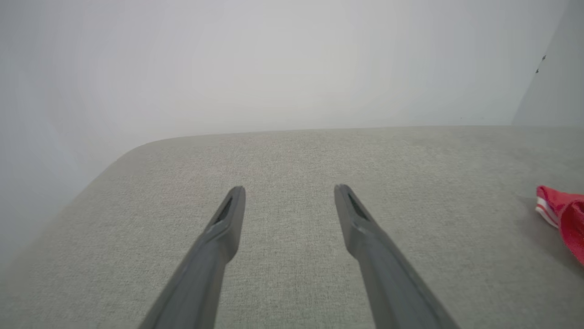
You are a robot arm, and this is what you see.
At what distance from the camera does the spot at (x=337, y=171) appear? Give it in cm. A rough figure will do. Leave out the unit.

32

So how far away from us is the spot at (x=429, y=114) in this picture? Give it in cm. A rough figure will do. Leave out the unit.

65

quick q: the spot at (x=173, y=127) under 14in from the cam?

no

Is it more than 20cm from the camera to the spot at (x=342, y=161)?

yes

